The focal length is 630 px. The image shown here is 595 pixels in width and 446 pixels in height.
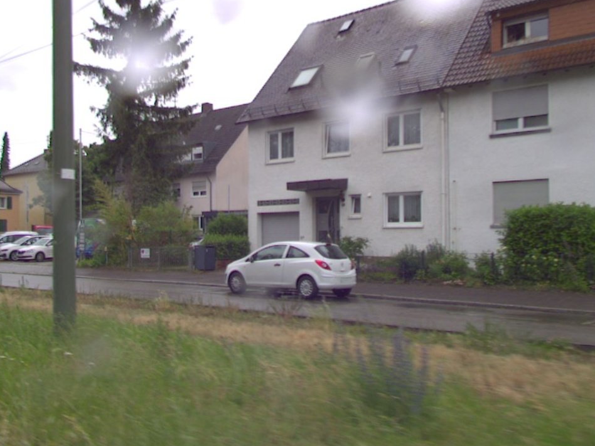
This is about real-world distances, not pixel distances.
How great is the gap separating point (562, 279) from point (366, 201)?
853 centimetres

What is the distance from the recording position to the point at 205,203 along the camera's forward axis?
54115 mm

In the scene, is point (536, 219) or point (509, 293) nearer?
point (509, 293)

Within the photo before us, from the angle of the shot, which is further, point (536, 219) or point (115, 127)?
point (115, 127)

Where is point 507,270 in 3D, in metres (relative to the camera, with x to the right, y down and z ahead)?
(6.76, 1.51, 20.78)

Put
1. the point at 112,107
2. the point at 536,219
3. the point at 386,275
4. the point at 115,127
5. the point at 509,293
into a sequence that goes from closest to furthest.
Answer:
the point at 509,293 → the point at 536,219 → the point at 386,275 → the point at 112,107 → the point at 115,127

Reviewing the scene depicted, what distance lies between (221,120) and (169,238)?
30818 millimetres

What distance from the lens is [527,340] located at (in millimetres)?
8447

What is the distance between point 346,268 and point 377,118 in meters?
9.00

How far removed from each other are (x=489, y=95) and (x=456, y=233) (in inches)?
180

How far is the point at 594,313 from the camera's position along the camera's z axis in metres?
13.7

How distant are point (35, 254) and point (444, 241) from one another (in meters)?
25.7

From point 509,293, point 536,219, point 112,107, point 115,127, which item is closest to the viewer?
point 509,293

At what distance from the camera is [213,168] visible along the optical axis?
53.2 meters

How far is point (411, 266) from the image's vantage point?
19950 millimetres

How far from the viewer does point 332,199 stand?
25180 mm

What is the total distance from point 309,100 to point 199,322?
16.6m

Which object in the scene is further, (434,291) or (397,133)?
(397,133)

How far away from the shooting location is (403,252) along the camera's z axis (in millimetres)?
20267

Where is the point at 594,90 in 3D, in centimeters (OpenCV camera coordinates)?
(874, -380, 1918)

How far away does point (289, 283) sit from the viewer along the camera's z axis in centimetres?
1632

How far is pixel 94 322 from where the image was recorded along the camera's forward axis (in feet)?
27.1

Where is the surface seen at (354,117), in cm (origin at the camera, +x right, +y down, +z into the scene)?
(218, -394, 2432)
